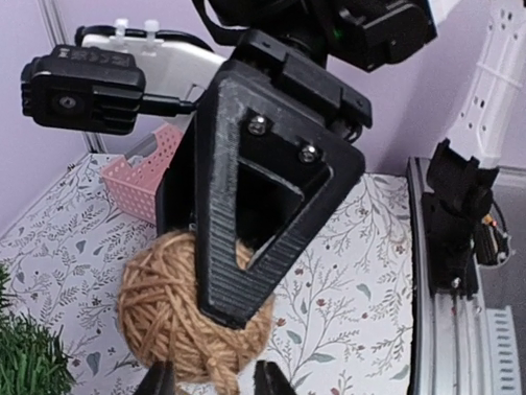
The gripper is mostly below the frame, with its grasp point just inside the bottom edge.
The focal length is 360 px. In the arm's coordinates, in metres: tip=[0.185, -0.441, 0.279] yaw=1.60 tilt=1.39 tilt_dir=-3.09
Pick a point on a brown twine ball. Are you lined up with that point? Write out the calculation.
Brown twine ball: pixel (162, 323)
Going straight down, the gripper lands at: (215, 377)
Error right in the image ~ -0.014 m
Error up in the image ~ 0.011 m
Image right, in the arm's axes = (cos(yaw), sin(yaw)) = (cos(1.60), sin(1.60)) = (-0.029, 1.000)
Image up, in the arm's axes = (-sin(yaw), cos(yaw)) = (-1.000, -0.029)
Move = error right * image right + error up * image up = -0.014 * (-0.029, 1.000) + 0.011 * (-1.000, -0.029) = (-0.011, -0.014) m
New position = tip + move = (0.185, -0.441) + (-0.011, -0.014) = (0.174, -0.455) m
Distance to move = sqrt((-0.011)**2 + (-0.014)**2) = 0.018 m
Lined up (within 0.02 m)? 0.018 < 0.02, so yes
